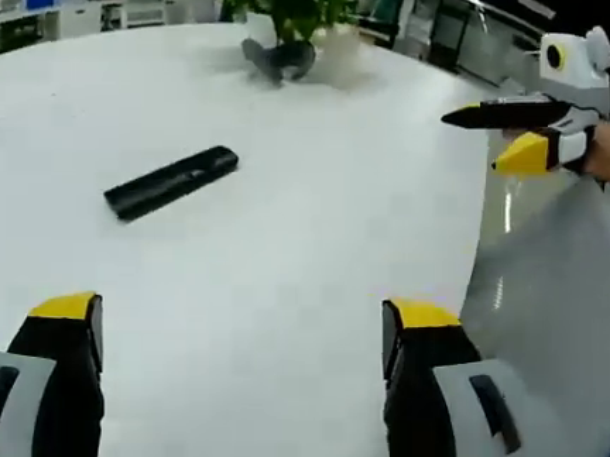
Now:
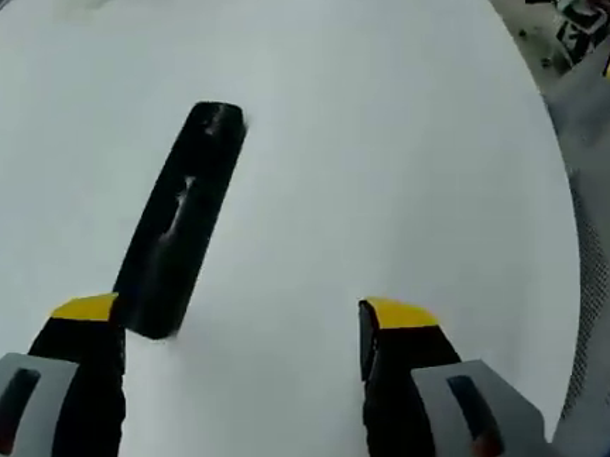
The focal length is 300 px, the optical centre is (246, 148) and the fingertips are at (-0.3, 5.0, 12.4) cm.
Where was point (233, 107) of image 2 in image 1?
[236, 157]
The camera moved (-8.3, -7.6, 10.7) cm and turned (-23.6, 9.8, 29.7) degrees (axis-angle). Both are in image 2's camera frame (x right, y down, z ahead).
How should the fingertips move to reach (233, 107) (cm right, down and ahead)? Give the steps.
In image 1: (236, 157)
Lens distortion: small
Without the rotation = (236, 157) rotated by (23.6, -9.8, -29.7) degrees = (156, 51)
Parallax in x = 156 − 233 = -77 px
Pixels from centre = 156 − 246 = -90 px
Depth = (focal length × move right − pixels from centre × move ahead) / parallax = (300 × (-8.3) − (-90) × 10.7) / (-77) = (-2490 − (-963)) / (-77) = -1527 / (-77) = 19.8 cm
Right of the camera = (x − centre x) × depth / focal length = (233 − 246) × 19.8 / 300 = -0.9 cm
Down from the camera = (y − centre y) × depth / focal length = (107 − 148) × 19.8 / 300 = -2.7 cm
Offset = (right, down, depth) − fingertips = (-0.9, -2.7, 19.8) − (-0.3, 5.0, 12.4) = (-0.6, -7.7, 7.4) cm
Between the fingers? no
